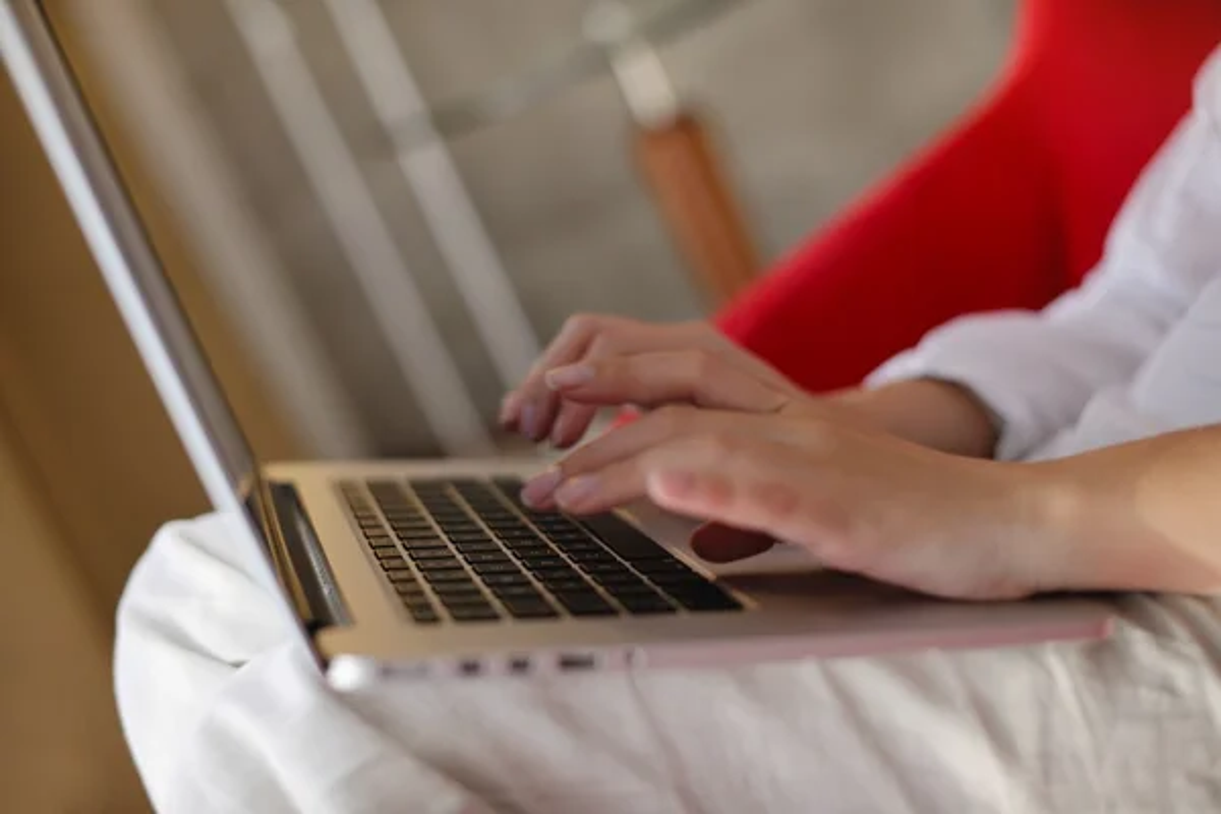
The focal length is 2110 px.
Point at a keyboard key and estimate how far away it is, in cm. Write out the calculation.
Pixel: (705, 599)
Edges: (668, 593), (739, 603)
Size in the image = sqrt((739 - 668)^2 + (603 - 593)^2) = 72 px
True size: about 2.0 cm
Distance = focal length * true size / size in the image = 2110 * 2.0 / 72 = 58.6 cm
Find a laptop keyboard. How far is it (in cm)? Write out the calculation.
Pixel: (515, 556)
Edges: (357, 524), (739, 605)
Size in the image = sqrt((739 - 357)^2 + (605 - 524)^2) = 390 px
True size: about 12.2 cm
Distance = focal length * true size / size in the image = 2110 * 12.2 / 390 = 66.0 cm
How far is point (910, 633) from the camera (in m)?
0.562
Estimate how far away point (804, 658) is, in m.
0.560
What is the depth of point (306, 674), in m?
0.549
